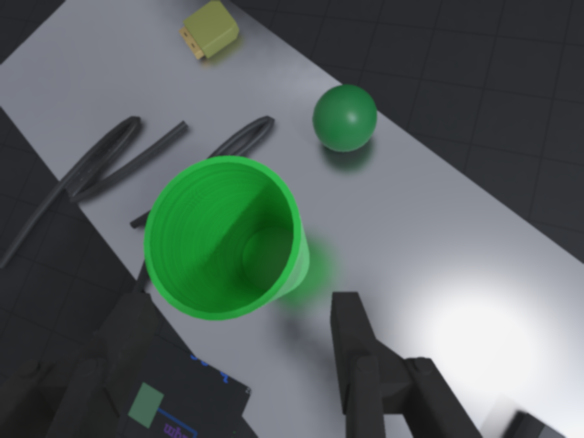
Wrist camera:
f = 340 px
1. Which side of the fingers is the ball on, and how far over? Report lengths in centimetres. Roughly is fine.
About 5 cm to the right.
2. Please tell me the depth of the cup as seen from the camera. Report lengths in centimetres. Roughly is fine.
I'd estimate 21 cm.
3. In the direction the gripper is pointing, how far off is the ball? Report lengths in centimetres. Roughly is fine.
Approximately 12 cm.
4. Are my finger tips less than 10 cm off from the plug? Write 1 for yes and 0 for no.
0
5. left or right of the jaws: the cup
Pretty sure it's left.
